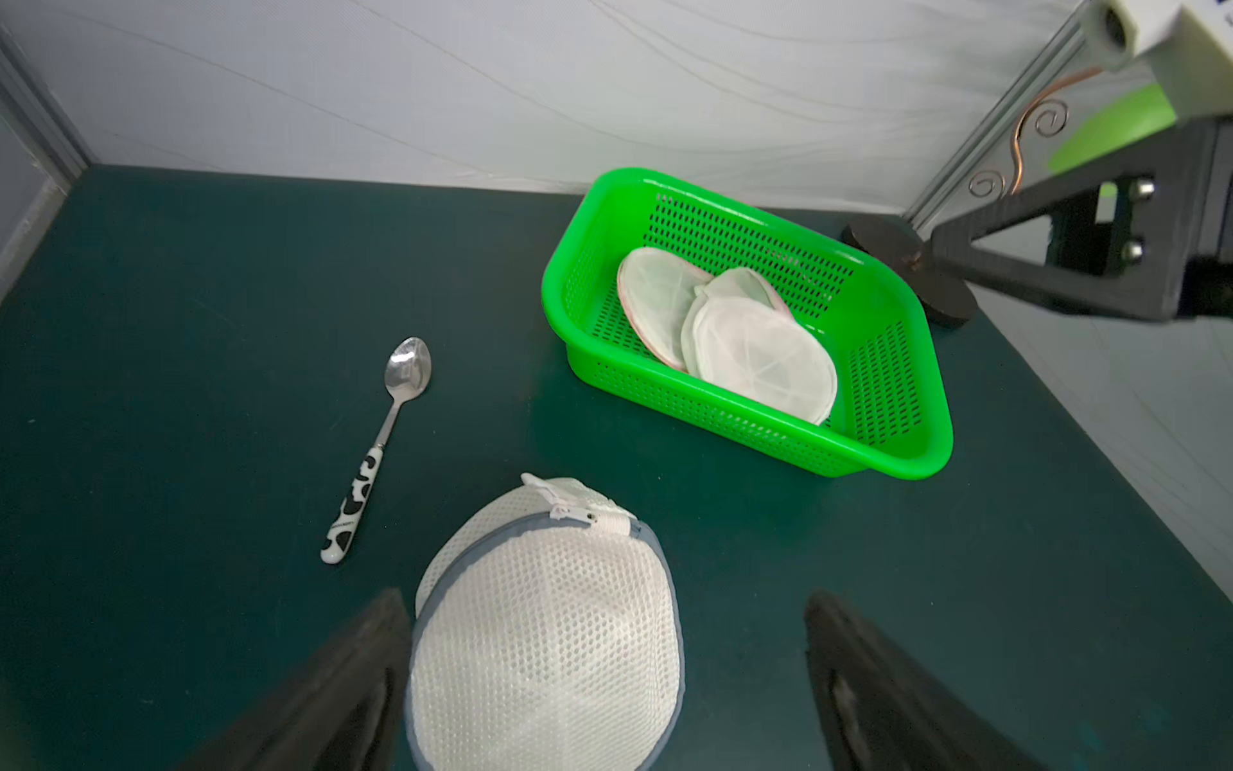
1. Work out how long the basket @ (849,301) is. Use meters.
Estimated 0.371 m.
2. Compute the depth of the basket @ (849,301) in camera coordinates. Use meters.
About 0.510 m from the camera.
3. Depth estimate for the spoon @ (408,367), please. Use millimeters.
372 mm.
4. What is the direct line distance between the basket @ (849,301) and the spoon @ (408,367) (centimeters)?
Roughly 48.2 cm.
